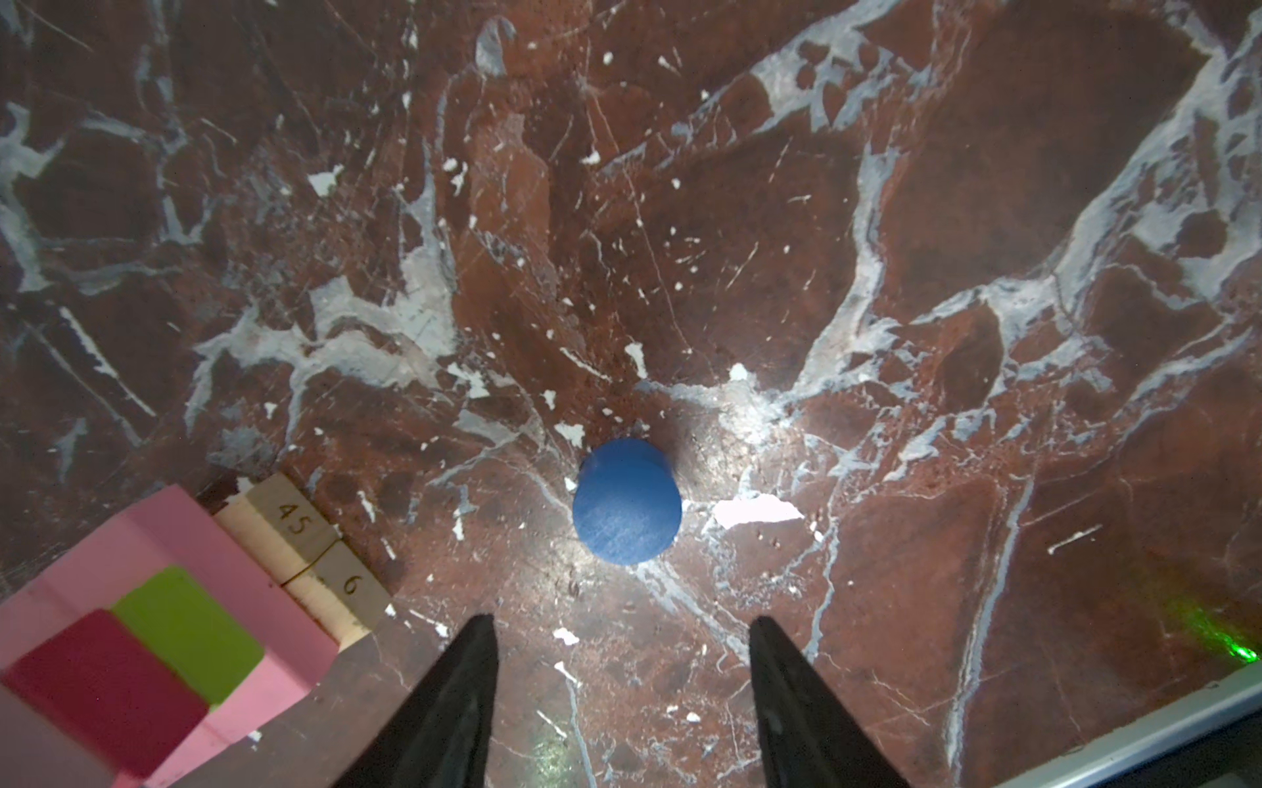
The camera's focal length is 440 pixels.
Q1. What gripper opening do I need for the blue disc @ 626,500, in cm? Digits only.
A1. 2.9

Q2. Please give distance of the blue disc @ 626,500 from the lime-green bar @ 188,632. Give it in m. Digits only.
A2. 0.102

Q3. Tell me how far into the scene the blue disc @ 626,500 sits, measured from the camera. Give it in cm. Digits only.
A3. 11.9

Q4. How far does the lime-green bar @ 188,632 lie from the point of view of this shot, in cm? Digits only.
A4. 9.9

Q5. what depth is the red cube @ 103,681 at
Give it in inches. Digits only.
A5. 3.3

